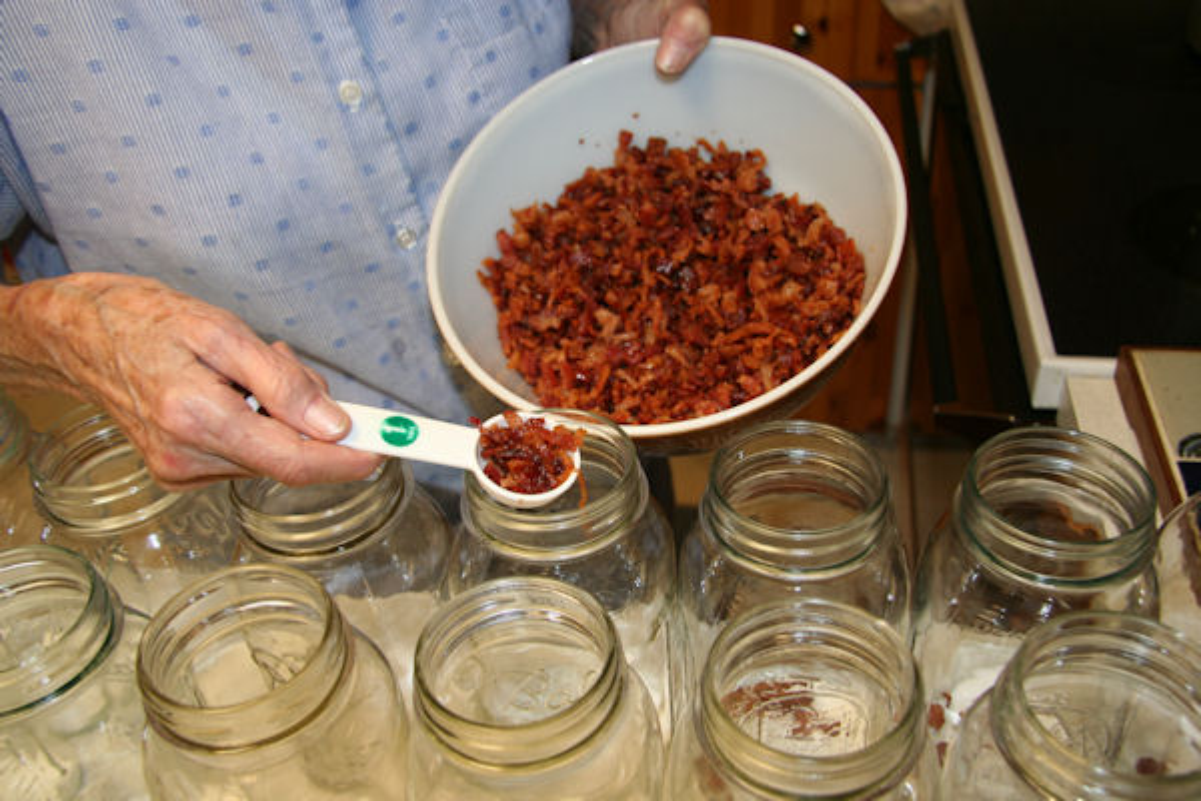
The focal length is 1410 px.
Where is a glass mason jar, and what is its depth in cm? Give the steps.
Pixel: (1029, 555)
Opposite edges: (925, 683), (1121, 451)
Apparent size = sqrt((1121 - 925)^2 + (683 - 451)^2) = 304 px
Physical size ≈ 11.4 cm
Depth = focal length * physical size / apparent size = 1410 * 11.4 / 304 = 52.9 cm
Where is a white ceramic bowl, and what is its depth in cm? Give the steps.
Pixel: (675, 111)
Opposite edges: (431, 239), (891, 147)
Apparent size = sqrt((891 - 431)^2 + (239 - 147)^2) = 469 px
Physical size ≈ 25.2 cm
Depth = focal length * physical size / apparent size = 1410 * 25.2 / 469 = 75.8 cm
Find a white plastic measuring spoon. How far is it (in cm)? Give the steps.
Pixel: (439, 445)
Opposite edges: (247, 397), (571, 481)
Apparent size = sqrt((571 - 247)^2 + (481 - 397)^2) = 335 px
Physical size ≈ 13.4 cm
Depth = focal length * physical size / apparent size = 1410 * 13.4 / 335 = 56.4 cm
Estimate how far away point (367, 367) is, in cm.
78.8
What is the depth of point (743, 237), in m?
0.753
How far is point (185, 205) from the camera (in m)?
0.694
